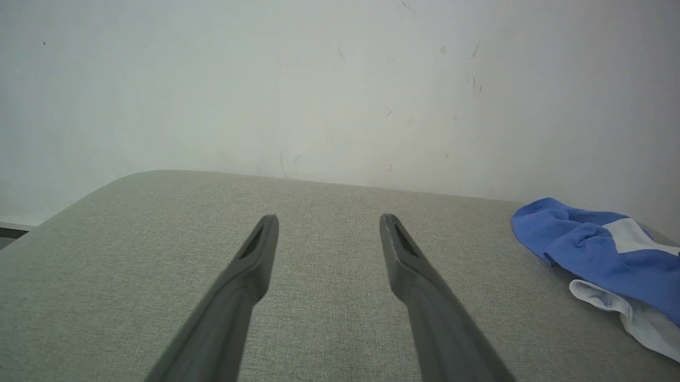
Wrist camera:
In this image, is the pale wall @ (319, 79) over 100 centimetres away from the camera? nope
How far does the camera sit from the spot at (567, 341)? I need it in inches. It's 9.2 inches away.
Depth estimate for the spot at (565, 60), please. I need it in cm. I'd estimate 51.1 centimetres.
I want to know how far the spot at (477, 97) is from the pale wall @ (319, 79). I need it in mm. roughly 338 millimetres
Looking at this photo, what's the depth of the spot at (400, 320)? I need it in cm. I'd say 23.7 centimetres.
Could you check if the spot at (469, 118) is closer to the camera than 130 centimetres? yep
